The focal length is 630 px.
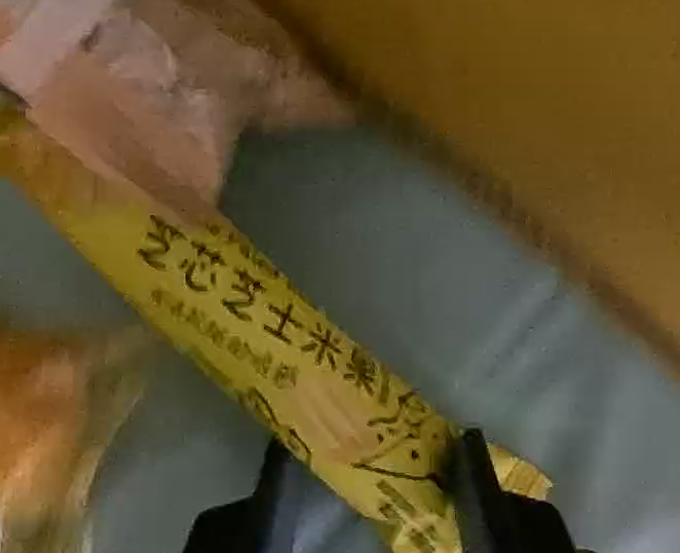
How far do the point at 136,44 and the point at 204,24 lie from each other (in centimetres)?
1.7

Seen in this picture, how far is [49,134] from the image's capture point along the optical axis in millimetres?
87

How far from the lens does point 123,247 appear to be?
0.097 meters

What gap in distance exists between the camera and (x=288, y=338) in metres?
0.103

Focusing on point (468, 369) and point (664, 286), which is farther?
point (468, 369)

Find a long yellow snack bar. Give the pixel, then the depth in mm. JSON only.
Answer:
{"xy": [265, 334], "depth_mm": 102}

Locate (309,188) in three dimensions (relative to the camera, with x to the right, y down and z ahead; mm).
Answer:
(-7, -19, 139)

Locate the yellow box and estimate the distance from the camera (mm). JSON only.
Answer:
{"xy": [594, 36], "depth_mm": 71}

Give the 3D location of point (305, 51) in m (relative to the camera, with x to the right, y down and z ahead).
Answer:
(-0.008, -0.050, 0.135)

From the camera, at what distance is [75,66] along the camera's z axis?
0.089 metres

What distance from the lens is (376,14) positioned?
10.5cm

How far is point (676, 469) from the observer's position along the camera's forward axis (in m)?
0.117

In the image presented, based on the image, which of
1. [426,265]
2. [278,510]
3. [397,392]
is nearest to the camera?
[278,510]

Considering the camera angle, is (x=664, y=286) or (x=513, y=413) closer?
(x=664, y=286)

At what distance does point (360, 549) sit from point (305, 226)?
68 mm

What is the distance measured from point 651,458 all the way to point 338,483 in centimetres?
6.8

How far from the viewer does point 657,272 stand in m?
0.100

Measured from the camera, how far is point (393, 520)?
10.5 cm
